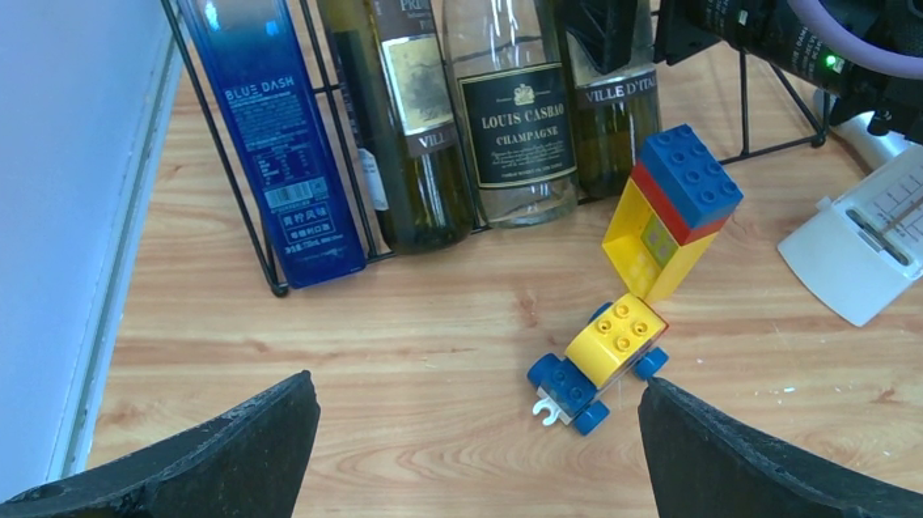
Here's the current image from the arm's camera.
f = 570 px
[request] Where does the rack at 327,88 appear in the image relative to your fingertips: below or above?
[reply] In the image, the rack at 327,88 is above the fingertips.
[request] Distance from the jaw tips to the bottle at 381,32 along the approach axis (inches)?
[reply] Approx. 11.3 inches.
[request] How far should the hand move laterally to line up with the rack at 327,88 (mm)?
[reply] 108 millimetres to the left.
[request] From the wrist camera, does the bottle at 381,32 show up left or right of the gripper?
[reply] Left, as far as I can tell.
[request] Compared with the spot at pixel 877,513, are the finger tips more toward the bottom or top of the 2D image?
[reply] The finger tips are nearer the top of the 2D image than the spot at pixel 877,513.
